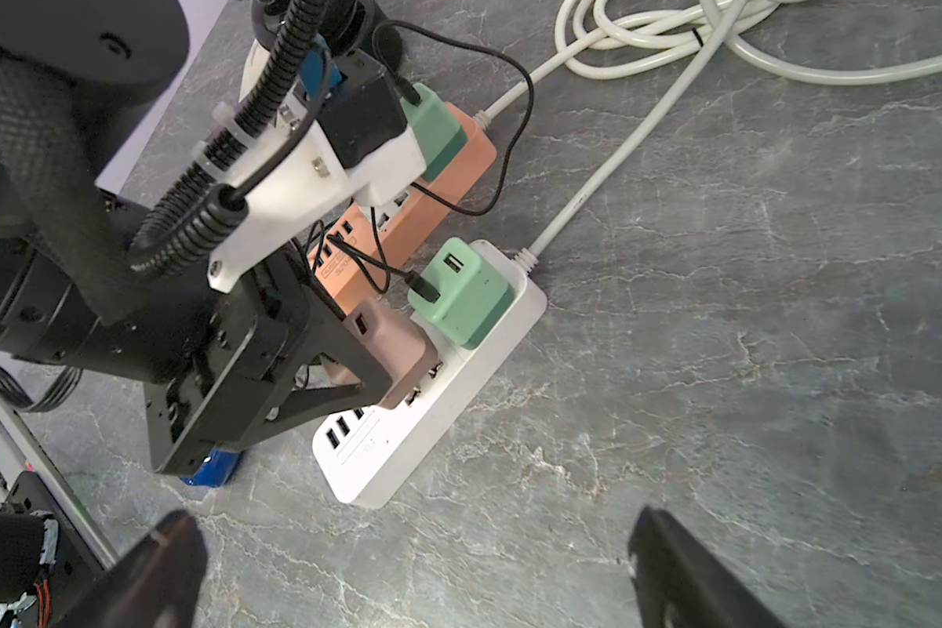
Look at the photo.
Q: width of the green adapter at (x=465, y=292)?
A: About 4.8cm.
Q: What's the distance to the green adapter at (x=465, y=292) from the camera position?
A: About 25.7cm.
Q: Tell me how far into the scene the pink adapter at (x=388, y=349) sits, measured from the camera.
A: About 24.8cm.
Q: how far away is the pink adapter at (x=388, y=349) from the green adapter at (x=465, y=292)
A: About 4.5cm.
